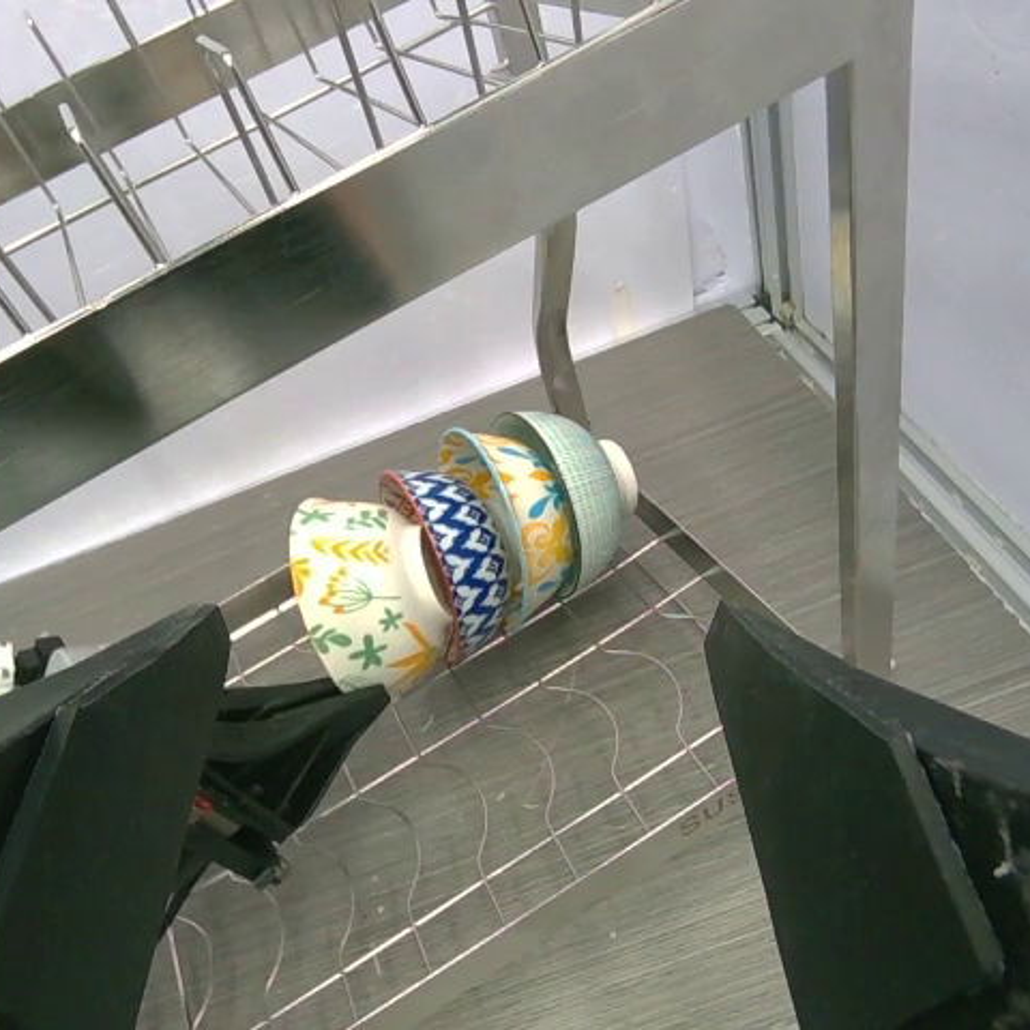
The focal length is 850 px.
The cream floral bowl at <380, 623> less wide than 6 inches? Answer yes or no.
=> yes
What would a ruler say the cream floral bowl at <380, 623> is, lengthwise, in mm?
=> 102 millimetres
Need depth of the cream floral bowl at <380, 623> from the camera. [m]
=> 0.409 metres
